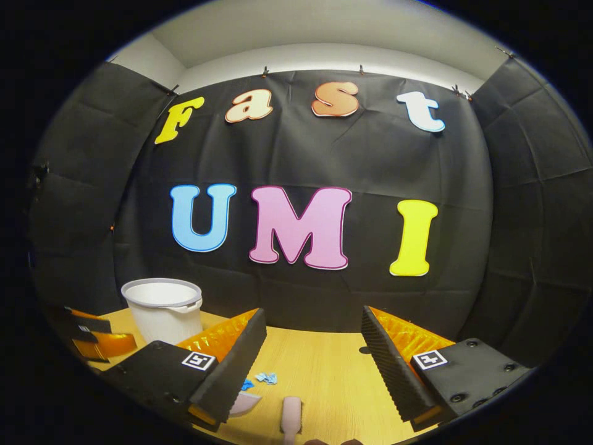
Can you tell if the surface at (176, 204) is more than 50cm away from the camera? Yes
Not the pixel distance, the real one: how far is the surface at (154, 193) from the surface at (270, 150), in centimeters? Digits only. 65.5
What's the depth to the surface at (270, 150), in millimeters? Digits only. 731
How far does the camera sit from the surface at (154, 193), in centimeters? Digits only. 81.7
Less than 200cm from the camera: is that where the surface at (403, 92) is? Yes
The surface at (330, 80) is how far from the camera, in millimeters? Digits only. 722
